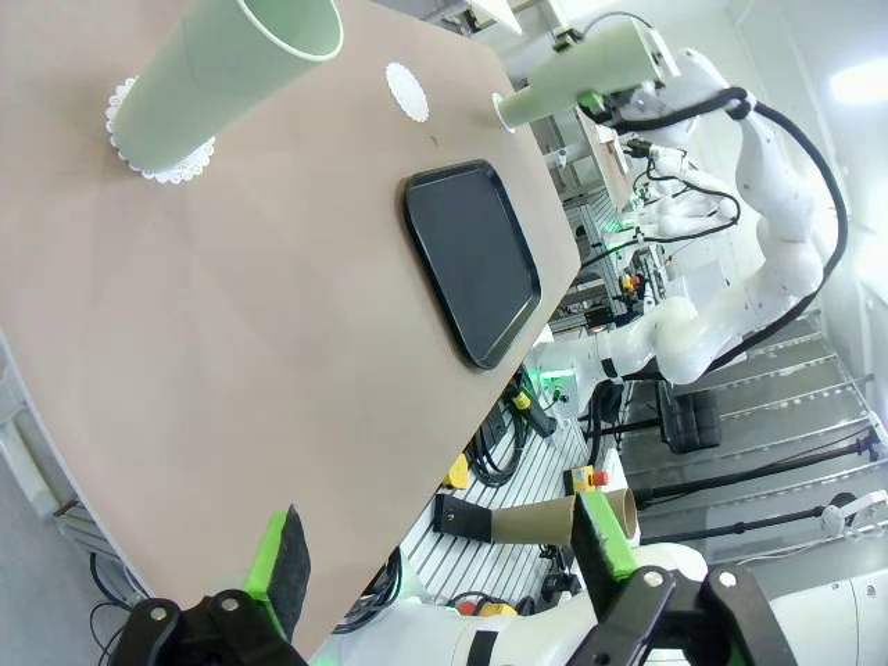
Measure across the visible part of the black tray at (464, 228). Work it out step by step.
True size ≈ 26.4 cm
Edges: (440, 169), (512, 342)
Size in pixels = sqrt((512 - 440)^2 + (342 - 169)^2) = 187 px
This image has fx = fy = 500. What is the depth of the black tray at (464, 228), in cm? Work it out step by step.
Distance from the camera = focal length * true size / size in pixels = 500 * 26.4 / 187 = 70.6 cm
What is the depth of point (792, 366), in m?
3.88
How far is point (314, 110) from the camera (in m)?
0.47
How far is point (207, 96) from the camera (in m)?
0.24
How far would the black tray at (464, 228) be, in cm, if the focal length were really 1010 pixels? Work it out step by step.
Distance from the camera = focal length * true size / size in pixels = 1010 * 26.4 / 187 = 142.6 cm
